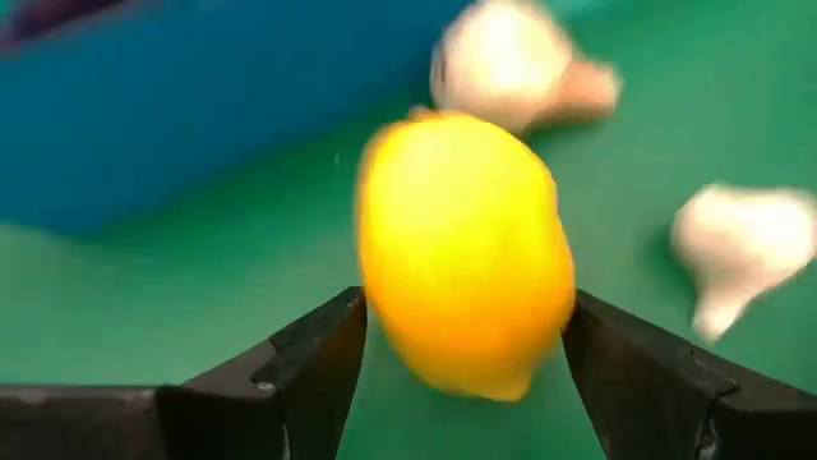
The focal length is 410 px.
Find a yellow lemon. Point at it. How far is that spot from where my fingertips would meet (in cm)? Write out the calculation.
Where the fingertips would meet: pixel (450, 307), depth ≈ 11.0 cm
Yellow lemon: pixel (466, 249), depth ≈ 8.3 cm
Forward = object depth - fingertip depth = 8.3 - 11.0 = -2.7 cm
Right of the fingertips ≈ 0.1 cm
Down from the fingertips ≈ -1.6 cm
Straight-line distance = sqrt(forward^2 + right^2 + down^2) = sqrt((-2.7)^2 + 0.1^2 + (-1.6)^2) = 3.1 cm
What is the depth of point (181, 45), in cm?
9.1
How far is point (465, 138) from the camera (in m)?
0.093
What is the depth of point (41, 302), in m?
0.133
